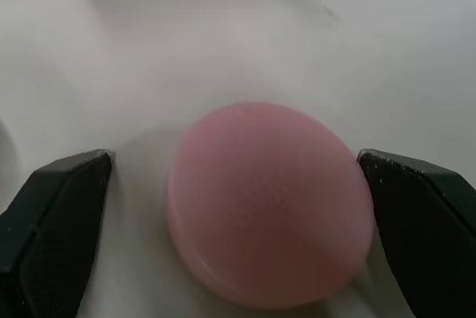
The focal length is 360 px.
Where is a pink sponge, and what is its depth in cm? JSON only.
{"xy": [267, 202], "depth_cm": 8.6}
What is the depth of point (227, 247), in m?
0.08
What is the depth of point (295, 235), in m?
0.08
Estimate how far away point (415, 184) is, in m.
0.07
